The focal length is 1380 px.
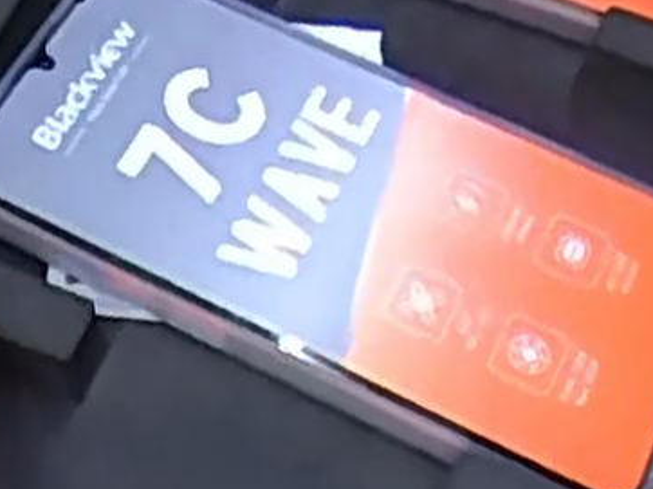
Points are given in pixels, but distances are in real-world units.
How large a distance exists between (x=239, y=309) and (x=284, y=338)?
11 mm

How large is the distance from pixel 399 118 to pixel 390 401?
0.067m

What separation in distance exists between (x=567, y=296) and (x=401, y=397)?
4.4cm

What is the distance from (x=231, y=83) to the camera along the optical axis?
32.1cm

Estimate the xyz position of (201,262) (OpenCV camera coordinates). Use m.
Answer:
(-0.027, 0.004, 0.300)

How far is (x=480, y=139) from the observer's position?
0.320 metres

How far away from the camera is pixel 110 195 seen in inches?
12.00

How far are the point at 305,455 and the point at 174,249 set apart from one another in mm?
52

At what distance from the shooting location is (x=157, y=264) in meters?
0.300

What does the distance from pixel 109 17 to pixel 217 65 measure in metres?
0.029

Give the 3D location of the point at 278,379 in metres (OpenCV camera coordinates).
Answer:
(-0.010, 0.029, 0.298)

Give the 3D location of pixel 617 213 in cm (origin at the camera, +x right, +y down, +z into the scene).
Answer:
(6.5, -0.7, 31.4)

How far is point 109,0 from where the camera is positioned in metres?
0.327

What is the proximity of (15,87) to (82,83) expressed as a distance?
1.5 centimetres

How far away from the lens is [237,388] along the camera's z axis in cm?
29.9

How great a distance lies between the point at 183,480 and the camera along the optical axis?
0.294 metres

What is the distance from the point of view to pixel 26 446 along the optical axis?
294 millimetres

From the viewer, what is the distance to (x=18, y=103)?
0.311 meters
